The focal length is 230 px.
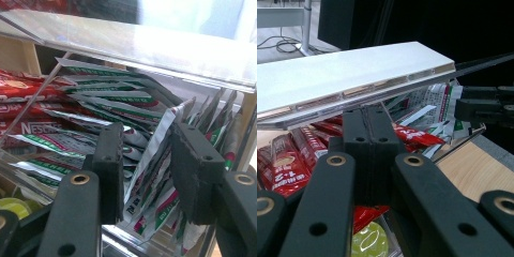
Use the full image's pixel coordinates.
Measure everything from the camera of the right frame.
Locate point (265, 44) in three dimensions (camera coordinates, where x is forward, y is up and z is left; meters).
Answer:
(2.014, 0.788, 1.110)

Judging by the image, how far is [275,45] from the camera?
80.70 inches

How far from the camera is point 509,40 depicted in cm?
122.4

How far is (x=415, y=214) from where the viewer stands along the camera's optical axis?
0.214ft

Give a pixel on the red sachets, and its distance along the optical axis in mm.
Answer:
(285, 165), 148 mm

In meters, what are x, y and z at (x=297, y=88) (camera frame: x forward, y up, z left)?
(0.178, 0.032, 0.071)

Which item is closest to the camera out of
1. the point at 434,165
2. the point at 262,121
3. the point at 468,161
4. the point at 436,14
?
the point at 434,165

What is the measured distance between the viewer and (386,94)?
217 mm

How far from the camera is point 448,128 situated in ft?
0.93

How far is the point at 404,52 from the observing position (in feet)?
0.96

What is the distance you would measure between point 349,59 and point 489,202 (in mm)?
210

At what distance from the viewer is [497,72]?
1.32 m

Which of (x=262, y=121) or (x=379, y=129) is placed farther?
(x=262, y=121)

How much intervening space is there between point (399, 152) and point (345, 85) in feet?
0.41

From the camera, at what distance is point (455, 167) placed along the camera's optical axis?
54.8 cm

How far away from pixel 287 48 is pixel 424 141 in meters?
2.23

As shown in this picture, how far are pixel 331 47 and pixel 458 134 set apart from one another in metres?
2.22

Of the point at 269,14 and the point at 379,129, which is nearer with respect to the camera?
the point at 379,129
